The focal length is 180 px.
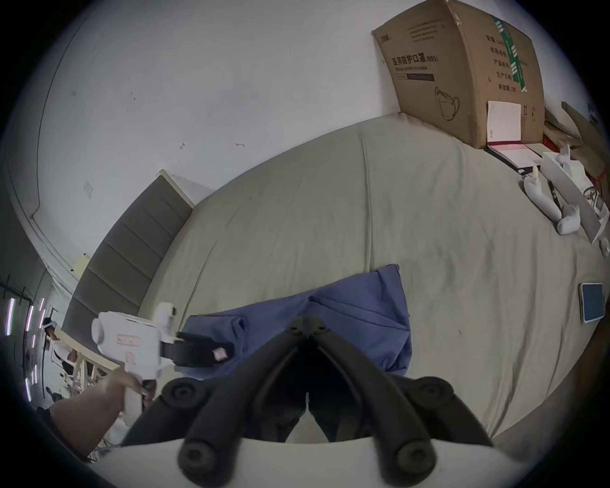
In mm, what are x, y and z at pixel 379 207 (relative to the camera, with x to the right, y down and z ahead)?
(154, -76, 349)

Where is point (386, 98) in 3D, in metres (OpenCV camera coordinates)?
(0.441, -0.791, 0.702)

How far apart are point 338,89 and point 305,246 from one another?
0.876 meters

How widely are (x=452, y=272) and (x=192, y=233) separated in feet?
3.174

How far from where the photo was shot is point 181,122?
0.742 metres

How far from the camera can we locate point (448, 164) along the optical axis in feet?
1.117

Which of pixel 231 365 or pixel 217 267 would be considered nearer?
pixel 231 365

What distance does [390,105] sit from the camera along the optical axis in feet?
2.383

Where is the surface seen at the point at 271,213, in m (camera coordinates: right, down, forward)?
(-0.099, -0.090, 0.520)

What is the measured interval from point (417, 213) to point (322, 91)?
33.00 inches

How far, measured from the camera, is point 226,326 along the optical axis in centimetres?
30.6

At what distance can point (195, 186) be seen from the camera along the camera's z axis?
42.41 inches

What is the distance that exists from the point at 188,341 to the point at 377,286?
11.36 inches

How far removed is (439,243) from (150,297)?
40.68 inches

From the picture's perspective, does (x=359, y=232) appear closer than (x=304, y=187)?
Yes

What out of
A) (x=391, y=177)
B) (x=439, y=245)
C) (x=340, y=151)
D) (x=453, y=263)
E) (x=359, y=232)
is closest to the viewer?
(x=453, y=263)

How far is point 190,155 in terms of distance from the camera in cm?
91.1

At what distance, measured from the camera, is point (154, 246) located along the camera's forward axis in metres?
0.797

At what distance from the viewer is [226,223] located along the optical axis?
2.076 feet

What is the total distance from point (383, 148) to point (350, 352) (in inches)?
24.36

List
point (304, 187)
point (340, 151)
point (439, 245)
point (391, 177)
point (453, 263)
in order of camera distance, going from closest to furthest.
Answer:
1. point (453, 263)
2. point (439, 245)
3. point (391, 177)
4. point (304, 187)
5. point (340, 151)

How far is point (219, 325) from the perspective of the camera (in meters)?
0.317

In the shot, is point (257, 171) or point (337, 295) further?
point (257, 171)
